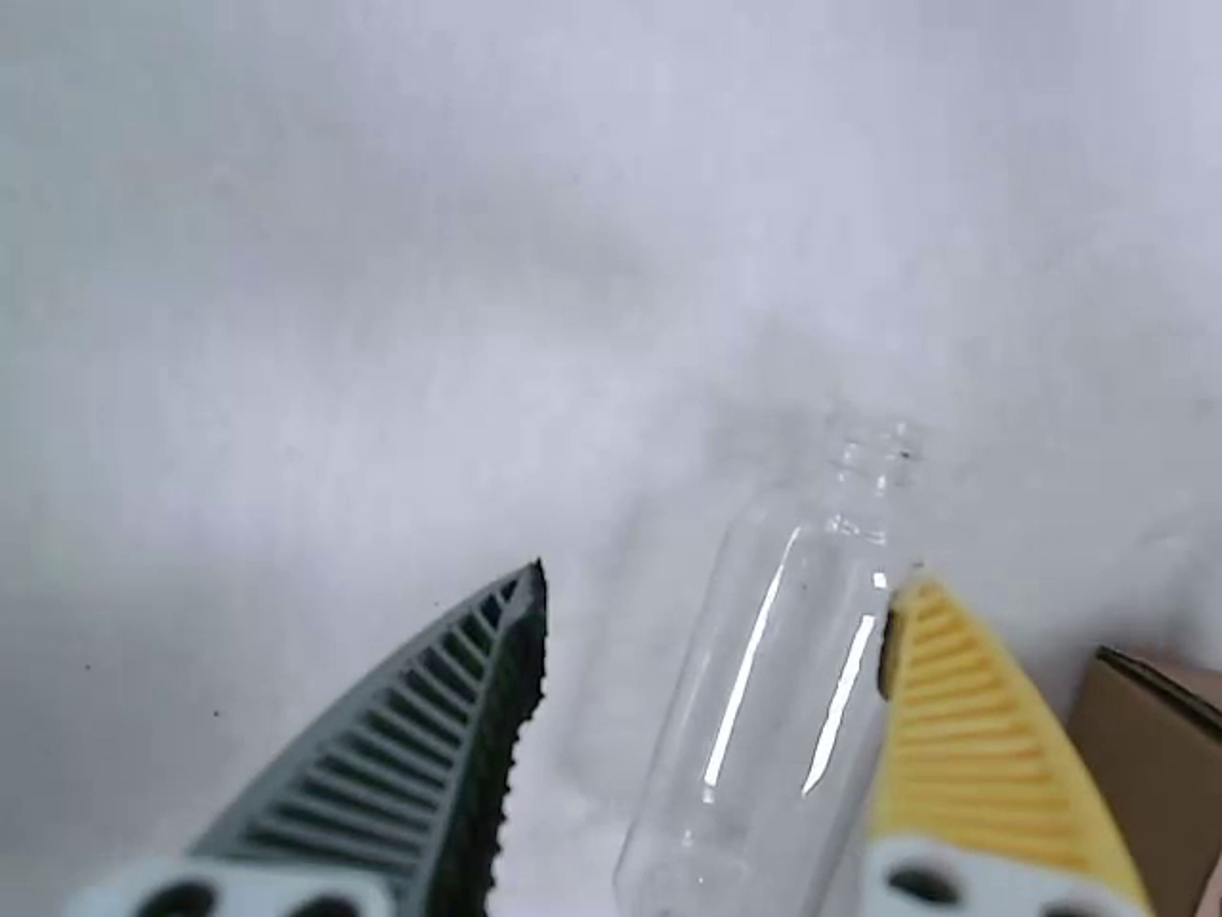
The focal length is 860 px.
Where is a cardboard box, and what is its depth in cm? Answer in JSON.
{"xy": [1142, 721], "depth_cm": 17.0}
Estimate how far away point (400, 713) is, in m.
0.10
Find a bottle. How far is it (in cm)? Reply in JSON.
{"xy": [766, 749], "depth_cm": 18.5}
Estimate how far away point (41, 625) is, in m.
0.17
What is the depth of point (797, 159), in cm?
16.6
